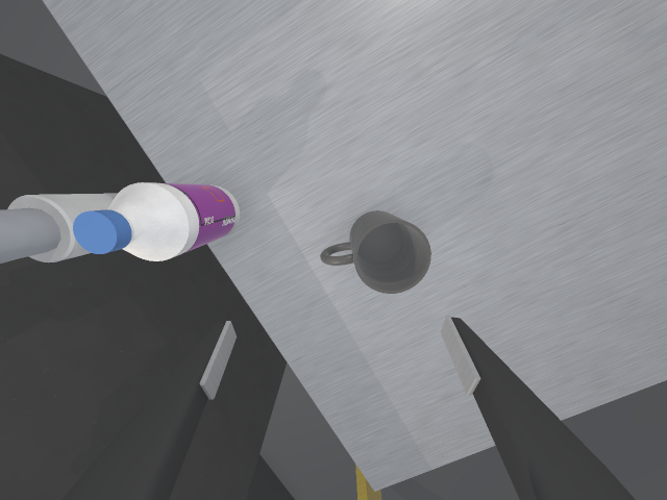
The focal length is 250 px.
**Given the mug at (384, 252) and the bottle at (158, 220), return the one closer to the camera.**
The bottle.

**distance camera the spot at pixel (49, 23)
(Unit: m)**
Around 0.99 m.

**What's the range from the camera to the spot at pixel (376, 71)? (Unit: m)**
Around 0.30 m.

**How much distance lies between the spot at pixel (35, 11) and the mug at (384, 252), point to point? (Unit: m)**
Around 1.67 m.

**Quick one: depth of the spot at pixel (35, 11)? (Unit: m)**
Around 0.98 m.

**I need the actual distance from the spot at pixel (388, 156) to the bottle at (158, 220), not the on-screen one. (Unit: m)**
Around 0.26 m.

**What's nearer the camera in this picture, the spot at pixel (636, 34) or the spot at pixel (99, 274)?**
The spot at pixel (636, 34).

